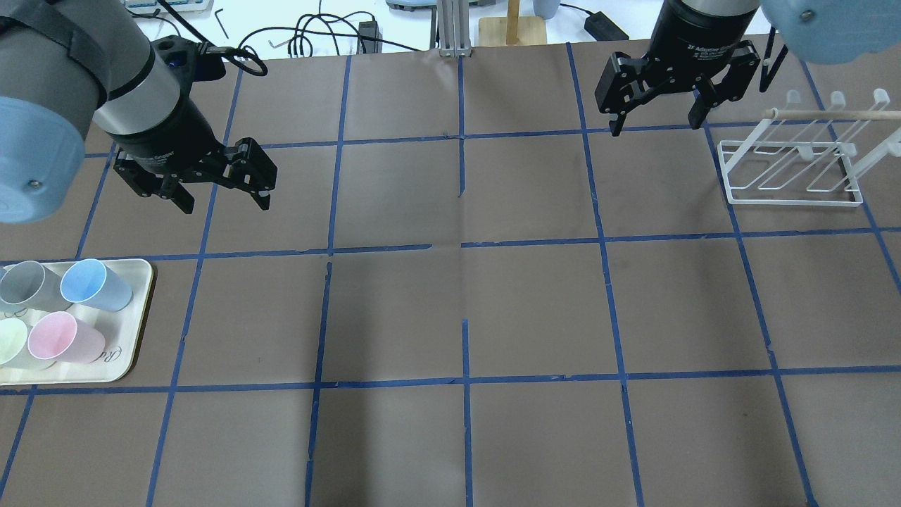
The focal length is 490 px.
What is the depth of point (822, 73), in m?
0.994
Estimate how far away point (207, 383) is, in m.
0.805
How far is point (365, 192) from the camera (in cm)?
94.2
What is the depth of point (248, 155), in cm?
49.1
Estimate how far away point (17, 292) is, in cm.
82.7
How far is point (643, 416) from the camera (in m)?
0.749
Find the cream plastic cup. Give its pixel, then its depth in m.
(15, 353), 0.763 m
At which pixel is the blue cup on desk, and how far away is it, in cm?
(545, 9), 117.8 cm
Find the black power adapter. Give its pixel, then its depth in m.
(598, 25), 1.163 m
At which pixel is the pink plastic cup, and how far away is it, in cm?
(60, 335), 81.3 cm
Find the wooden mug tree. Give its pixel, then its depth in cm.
(512, 29), 114.4 cm
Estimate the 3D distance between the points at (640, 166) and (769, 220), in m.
0.238
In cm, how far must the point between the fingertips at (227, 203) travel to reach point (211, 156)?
11.1
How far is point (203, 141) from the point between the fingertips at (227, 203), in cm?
13.4
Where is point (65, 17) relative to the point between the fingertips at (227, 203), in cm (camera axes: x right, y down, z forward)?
2.5, -8.9, -27.7
